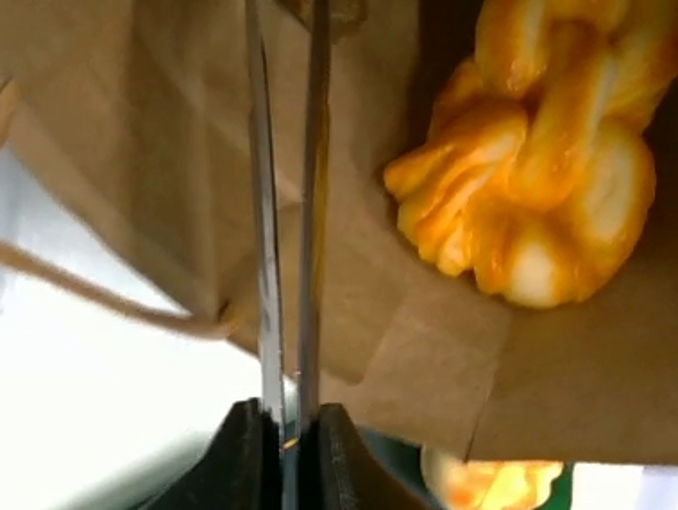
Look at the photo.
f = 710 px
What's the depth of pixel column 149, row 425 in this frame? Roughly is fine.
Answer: 28 centimeters.
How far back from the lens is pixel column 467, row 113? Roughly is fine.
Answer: 21 centimeters.
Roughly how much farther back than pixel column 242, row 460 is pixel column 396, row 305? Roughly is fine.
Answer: 10 centimeters.
